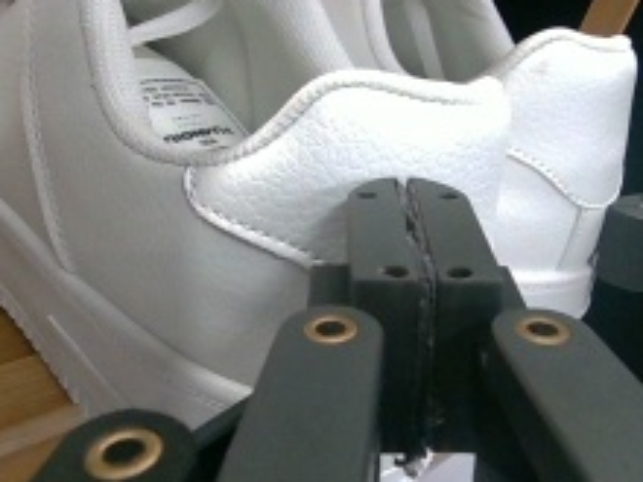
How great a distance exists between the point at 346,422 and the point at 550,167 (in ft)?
0.429

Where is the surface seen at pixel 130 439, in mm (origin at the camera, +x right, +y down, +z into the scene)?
(-18, 19, 62)

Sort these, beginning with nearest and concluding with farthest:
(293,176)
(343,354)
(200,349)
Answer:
(343,354) < (293,176) < (200,349)

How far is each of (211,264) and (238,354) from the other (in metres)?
0.020

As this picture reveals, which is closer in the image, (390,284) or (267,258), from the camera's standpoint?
(390,284)

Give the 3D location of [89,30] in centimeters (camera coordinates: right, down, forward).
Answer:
(-5.0, -4.6, 14.1)

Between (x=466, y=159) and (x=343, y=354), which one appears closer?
(x=343, y=354)

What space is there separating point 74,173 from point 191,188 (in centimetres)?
3.7

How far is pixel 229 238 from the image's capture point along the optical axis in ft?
0.400

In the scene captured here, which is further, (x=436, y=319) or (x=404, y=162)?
(x=404, y=162)

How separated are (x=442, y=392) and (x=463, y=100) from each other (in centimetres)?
6.2

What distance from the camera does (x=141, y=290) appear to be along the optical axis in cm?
13.9

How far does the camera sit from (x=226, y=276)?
0.126 meters

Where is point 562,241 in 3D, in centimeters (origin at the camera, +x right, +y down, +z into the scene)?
(7.0, 0.0, 18.0)

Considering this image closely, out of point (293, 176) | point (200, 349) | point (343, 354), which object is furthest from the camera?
point (200, 349)

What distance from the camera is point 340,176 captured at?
0.378 ft

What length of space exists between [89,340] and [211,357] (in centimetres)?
3.6

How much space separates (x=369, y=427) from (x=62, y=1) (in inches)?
5.23

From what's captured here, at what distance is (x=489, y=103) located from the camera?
12.5 centimetres

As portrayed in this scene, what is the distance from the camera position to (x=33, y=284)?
0.538ft

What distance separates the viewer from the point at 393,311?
0.083 metres

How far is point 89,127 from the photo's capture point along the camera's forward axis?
0.142 metres

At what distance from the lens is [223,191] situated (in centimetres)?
12.1
